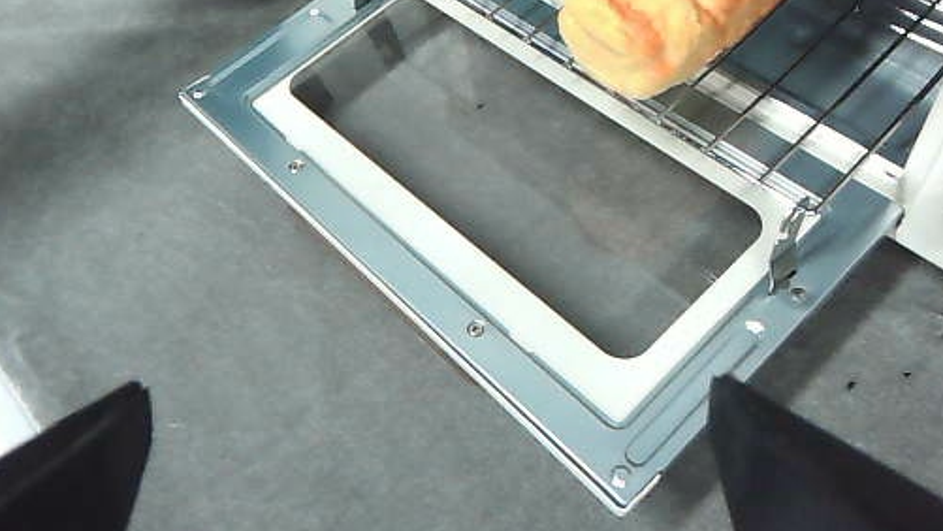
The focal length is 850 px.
**Q: how far are the fingertips from the oven at (605,251) (millimeters)? Answer in a sentence.**
I'd put it at 280 millimeters.

